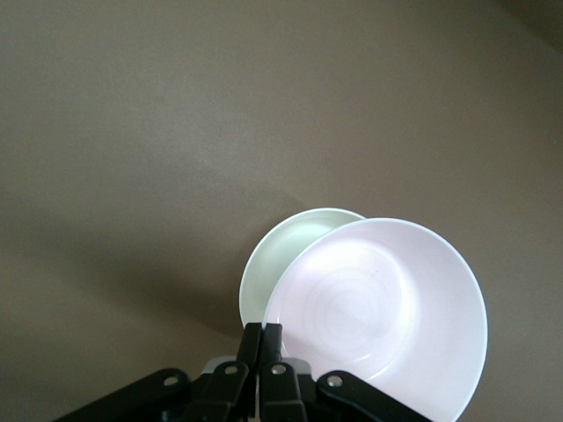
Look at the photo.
Is the white bowl located at 280,257 more than 0.2 metres from where the picture was taken? -> yep
In this picture, how far from the camera is the pink bowl located at 380,317? -> 0.201 metres
I'm checking: the spot at 385,219 further than 0.1 metres from the camera? -> yep
